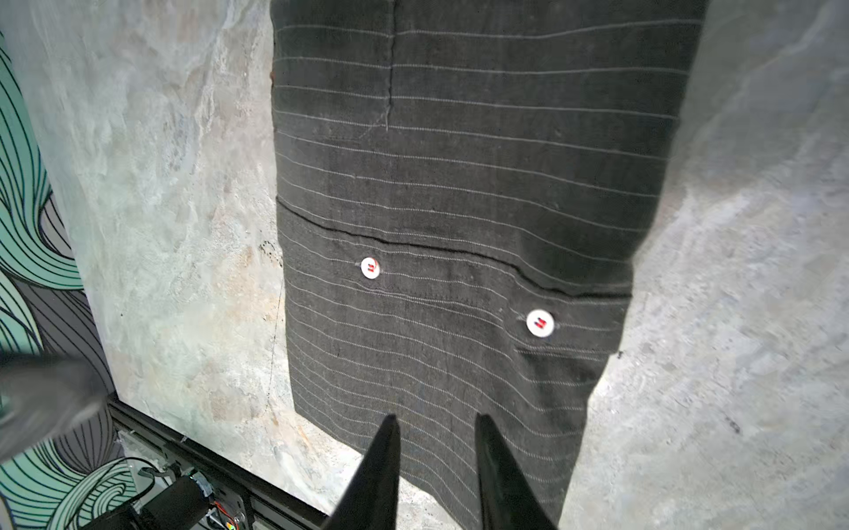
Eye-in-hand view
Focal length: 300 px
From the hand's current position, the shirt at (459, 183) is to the right.
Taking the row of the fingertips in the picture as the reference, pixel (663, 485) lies below it.
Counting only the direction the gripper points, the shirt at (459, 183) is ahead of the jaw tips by 9cm.
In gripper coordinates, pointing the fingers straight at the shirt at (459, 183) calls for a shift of 1cm right and 5cm up.
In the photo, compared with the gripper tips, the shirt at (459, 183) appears higher.
